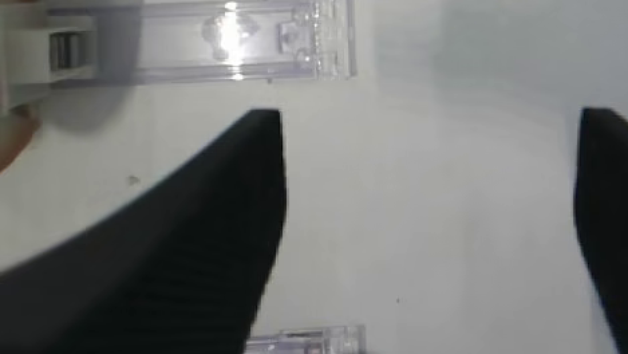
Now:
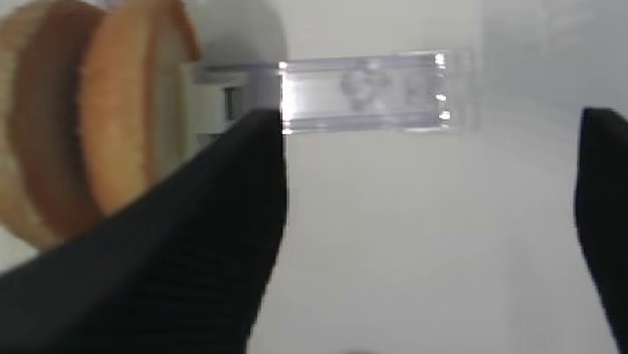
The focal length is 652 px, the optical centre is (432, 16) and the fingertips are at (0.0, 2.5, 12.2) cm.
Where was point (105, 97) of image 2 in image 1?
out of view
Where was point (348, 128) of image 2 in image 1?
[209, 78]
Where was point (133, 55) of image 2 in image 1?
out of view
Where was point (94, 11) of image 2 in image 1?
out of view
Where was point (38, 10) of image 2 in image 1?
out of view
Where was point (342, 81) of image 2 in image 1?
[203, 27]
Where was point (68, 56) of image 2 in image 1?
out of view
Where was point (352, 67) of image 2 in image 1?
[217, 12]
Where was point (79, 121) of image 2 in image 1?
out of view
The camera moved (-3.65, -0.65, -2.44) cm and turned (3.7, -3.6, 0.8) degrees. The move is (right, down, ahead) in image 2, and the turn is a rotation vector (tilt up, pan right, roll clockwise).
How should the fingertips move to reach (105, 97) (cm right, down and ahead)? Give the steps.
Match in image 1: out of view, so can't triangulate
Estimated depth ≈ 22.1 cm
Right of the camera = (x - centre x) · depth / focal length = (105 - 432) · 22.1 / 652 = -11.1 cm
Down from the camera = (y - centre y) · depth / focal length = (97 - 16) · 22.1 / 652 = 2.7 cm
Offset = (right, down, depth) - fingertips = (-11.1, 2.7, 22.1) - (0.0, 2.5, 12.2) = (-11.1, 0.2, 9.9) cm
Between the fingers? no
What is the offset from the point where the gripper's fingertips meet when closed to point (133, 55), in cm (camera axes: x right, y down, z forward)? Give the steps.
Match in image 1: out of view, so can't triangulate
Estimated depth ≈ 22.6 cm
Right of the camera = (x - centre x) · depth / focal length = (133 - 432) · 22.6 / 652 = -10.4 cm
Down from the camera = (y - centre y) · depth / focal length = (55 - 16) · 22.6 / 652 = 1.4 cm
Offset = (right, down, depth) - fingertips = (-10.4, 1.4, 22.6) - (0.0, 2.5, 12.2) = (-10.4, -1.1, 10.4) cm
Between the fingers? no
